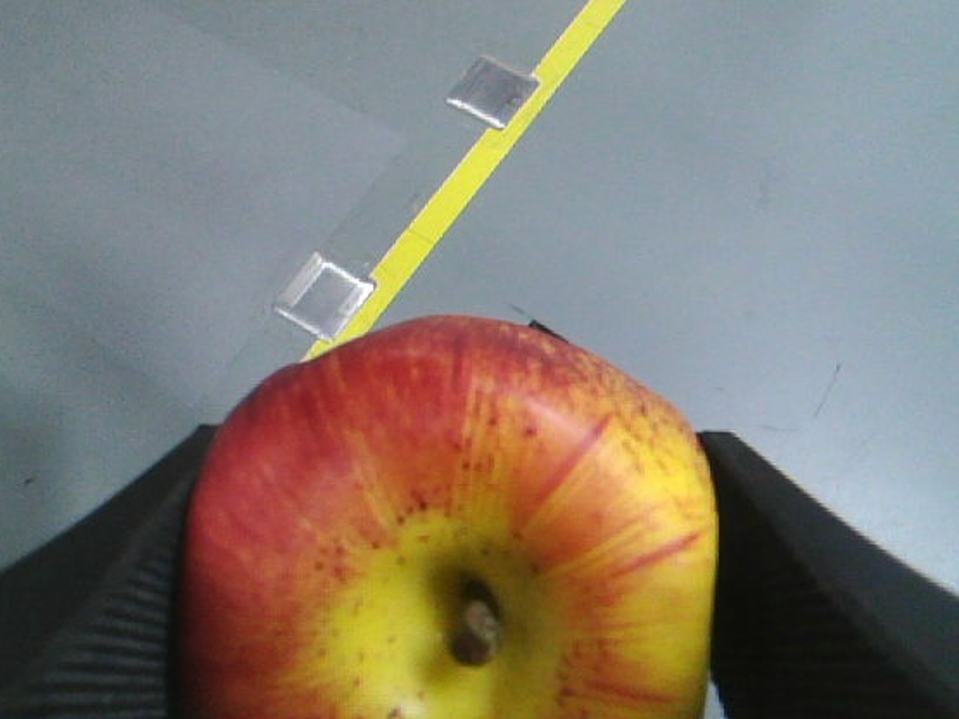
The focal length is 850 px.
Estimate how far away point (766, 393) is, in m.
1.124
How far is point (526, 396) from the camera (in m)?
0.098
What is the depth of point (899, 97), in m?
1.317
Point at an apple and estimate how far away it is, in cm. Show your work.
Position in the image: (450, 521)
Edge pixels: (189, 517), (714, 517)
Apparent size = 714 − 189 = 525 px
Real size ≈ 6.1 cm
Depth = focal length × real size ÷ apparent size = 850 × 6.1 ÷ 525 = 9.9 cm
